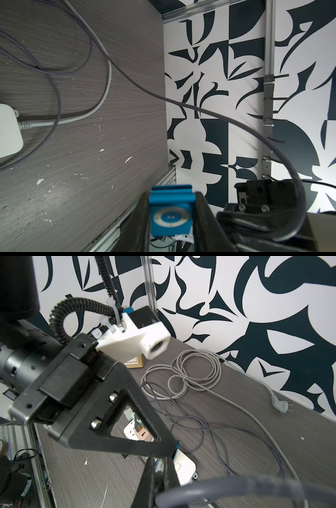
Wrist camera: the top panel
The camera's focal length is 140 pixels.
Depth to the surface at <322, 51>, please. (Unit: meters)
Around 0.483 m.
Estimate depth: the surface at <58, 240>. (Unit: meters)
Roughly 0.308 m from the viewpoint.
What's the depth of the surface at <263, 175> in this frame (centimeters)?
Around 60.5 cm.
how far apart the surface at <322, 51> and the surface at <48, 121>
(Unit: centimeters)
About 84.2 cm, straight-line.
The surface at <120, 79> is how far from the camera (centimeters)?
I'd say 44.4 cm.
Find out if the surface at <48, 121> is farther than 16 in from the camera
no
